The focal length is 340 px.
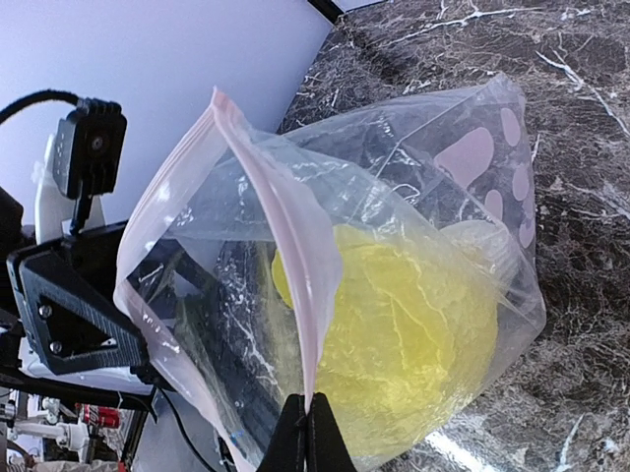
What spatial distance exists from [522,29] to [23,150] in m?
0.763

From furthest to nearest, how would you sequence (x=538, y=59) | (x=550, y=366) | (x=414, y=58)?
(x=414, y=58)
(x=538, y=59)
(x=550, y=366)

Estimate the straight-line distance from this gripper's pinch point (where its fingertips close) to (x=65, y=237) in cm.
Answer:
17.5

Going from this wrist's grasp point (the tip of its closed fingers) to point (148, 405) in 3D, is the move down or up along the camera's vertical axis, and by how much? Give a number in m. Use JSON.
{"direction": "down", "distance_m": 0.333}

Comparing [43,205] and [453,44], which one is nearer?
[43,205]

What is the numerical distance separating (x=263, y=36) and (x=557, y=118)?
0.574 meters

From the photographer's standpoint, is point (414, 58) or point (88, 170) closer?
point (88, 170)

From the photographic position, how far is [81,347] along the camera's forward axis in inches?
5.96

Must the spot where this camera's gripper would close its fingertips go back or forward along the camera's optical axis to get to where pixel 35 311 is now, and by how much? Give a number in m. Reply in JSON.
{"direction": "forward", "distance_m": 0.039}

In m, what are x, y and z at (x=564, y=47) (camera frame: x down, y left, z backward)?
(-0.220, -0.300, -0.268)

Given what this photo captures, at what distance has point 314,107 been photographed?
1.886 feet

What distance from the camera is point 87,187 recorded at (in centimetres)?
16.3

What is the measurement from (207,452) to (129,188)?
1.573 ft

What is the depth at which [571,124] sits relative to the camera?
0.829 ft

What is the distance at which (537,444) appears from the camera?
0.194 m

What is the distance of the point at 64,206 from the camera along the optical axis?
17.0 cm

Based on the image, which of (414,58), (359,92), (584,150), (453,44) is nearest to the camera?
(584,150)

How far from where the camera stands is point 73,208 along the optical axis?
0.570 feet

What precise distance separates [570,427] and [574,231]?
16.7cm

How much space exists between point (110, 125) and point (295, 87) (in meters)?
0.601

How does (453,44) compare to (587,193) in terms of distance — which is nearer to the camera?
(587,193)

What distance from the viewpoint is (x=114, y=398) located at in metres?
0.604

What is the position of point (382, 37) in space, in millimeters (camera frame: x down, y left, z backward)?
(-346, -133, -507)

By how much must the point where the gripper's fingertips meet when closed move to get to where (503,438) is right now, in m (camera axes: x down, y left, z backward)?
(0.119, -0.168, -0.124)

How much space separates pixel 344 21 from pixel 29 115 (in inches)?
25.16

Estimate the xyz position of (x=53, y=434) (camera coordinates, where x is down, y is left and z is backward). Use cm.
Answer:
(71.4, 91.3, -83.4)

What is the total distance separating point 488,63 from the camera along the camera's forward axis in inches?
13.48
